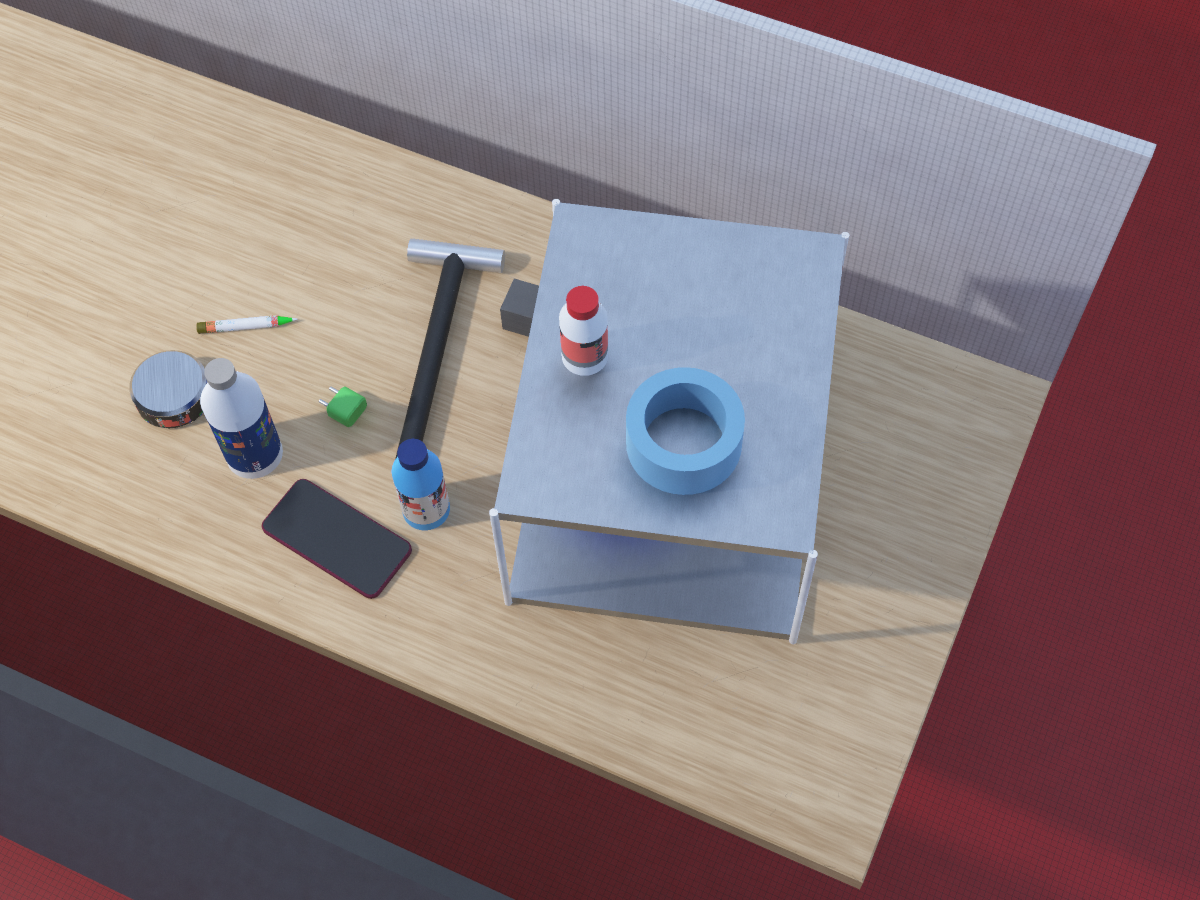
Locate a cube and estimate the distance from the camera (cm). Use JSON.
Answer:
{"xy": [519, 307], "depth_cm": 186.5}

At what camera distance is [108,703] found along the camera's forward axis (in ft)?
8.733

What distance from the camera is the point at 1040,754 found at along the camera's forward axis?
2.598m

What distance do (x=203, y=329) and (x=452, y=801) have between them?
0.987 metres

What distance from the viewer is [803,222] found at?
2.173 m

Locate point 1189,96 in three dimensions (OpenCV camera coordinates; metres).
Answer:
(1.130, -0.677, 3.202)

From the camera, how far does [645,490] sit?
5.128 feet

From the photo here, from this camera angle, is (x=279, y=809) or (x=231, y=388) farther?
(x=231, y=388)

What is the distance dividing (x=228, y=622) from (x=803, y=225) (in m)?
1.177

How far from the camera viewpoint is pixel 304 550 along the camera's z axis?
176.8 centimetres

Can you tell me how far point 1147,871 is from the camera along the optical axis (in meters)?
2.511

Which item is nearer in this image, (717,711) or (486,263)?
(717,711)

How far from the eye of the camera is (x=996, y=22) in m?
3.297

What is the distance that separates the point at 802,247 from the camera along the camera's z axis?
5.542ft

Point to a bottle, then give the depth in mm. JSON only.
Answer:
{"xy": [583, 332], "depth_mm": 1558}

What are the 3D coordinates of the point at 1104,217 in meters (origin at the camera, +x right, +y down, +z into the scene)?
(0.580, -0.267, 1.920)

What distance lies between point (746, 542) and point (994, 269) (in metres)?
0.725

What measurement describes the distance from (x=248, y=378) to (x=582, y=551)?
0.389 meters
